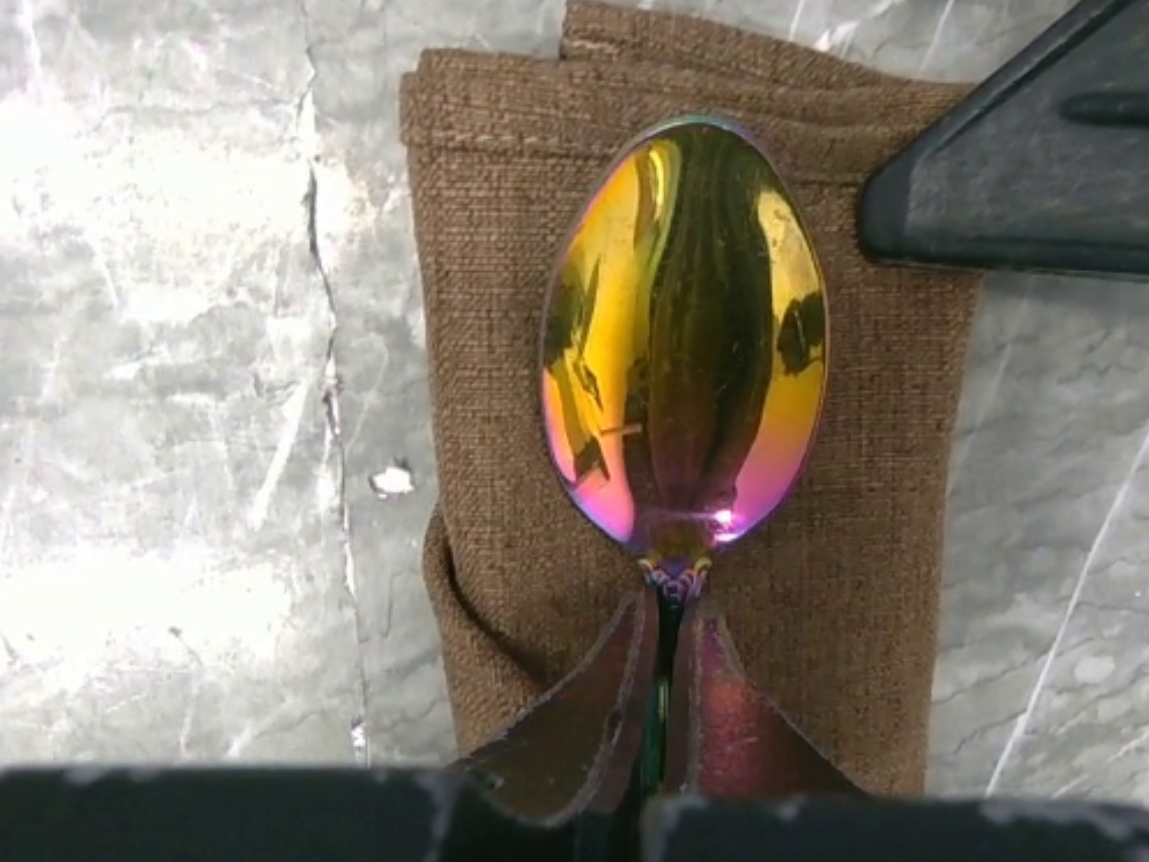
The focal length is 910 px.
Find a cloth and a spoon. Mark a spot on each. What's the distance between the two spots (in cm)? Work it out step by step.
Cloth: pixel (826, 592), depth ≈ 17.5 cm
Spoon: pixel (683, 329), depth ≈ 12.3 cm
Difference in the image plane ≈ 4.8 cm
Depth difference = 17.5 - 12.3 = 5.2 cm
Straight-line distance = sqrt(difference in the image plane^2 + depth difference^2) = sqrt(4.8^2 + 5.2^2) = 7.1 cm
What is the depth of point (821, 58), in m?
0.15
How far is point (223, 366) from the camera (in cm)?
14.3
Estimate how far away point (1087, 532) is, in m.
0.19
